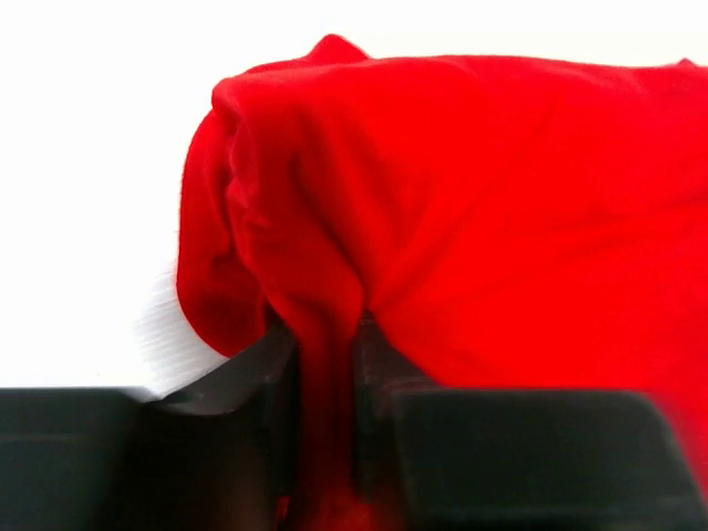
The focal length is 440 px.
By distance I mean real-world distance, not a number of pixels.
(1) What's the length of the vector from pixel (158, 314) to pixel (643, 414)?
Solution: Approx. 13.6 cm.
(2) Camera distance of pixel (363, 358)?
Solution: Approx. 9.6 cm.
(3) Is it more than 2 cm from the camera to pixel (181, 459)?
Solution: Yes.
(4) Depth to pixel (158, 314), please.
Solution: Approx. 14.1 cm.
(5) Say the depth of pixel (173, 145).
Solution: Approx. 12.9 cm.
